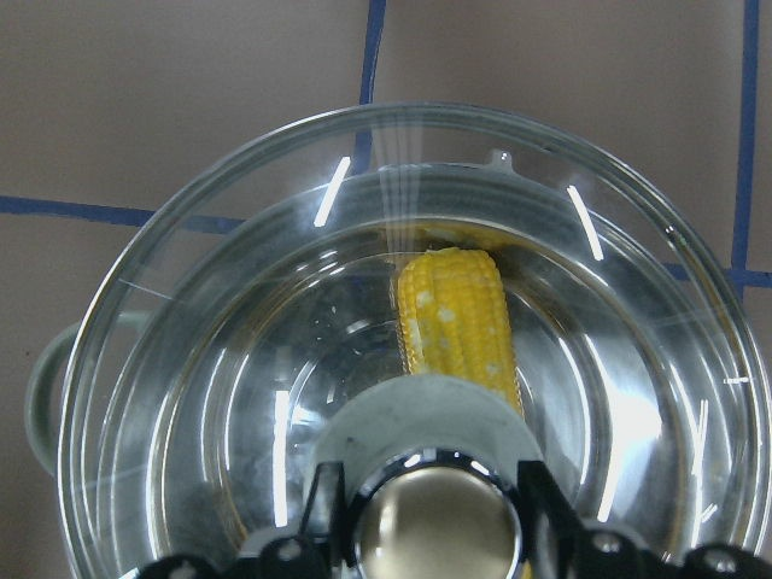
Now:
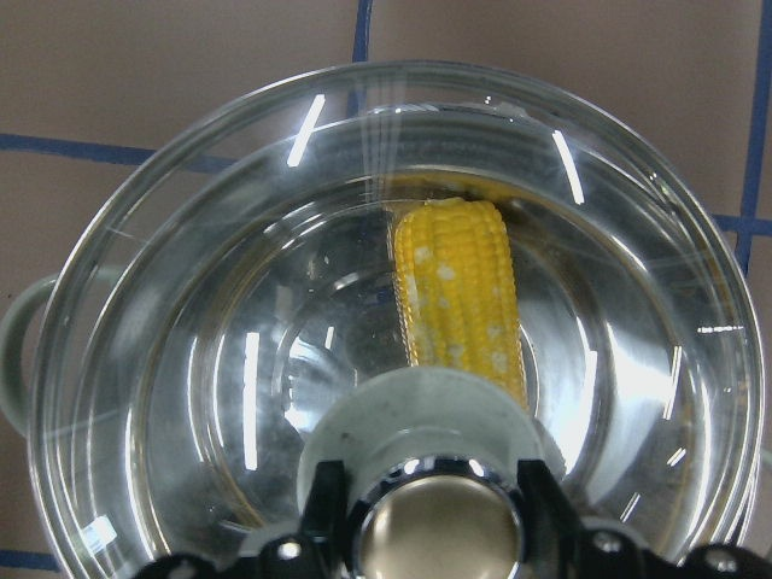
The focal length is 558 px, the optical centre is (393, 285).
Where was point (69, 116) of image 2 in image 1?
[85, 180]
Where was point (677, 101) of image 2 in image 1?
[664, 159]
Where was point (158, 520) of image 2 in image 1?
hidden
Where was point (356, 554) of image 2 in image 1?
moved
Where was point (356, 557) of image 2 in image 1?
moved
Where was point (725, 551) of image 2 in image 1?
on the gripper
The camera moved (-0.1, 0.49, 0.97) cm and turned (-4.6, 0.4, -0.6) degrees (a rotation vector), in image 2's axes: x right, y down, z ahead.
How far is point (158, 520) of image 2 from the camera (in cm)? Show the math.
In image 1: hidden, so can't triangulate
Depth by eye ≈ 20.8 cm
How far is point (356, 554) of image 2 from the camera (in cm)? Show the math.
In image 1: it moved, so can't triangulate
Depth by eye ≈ 13.1 cm
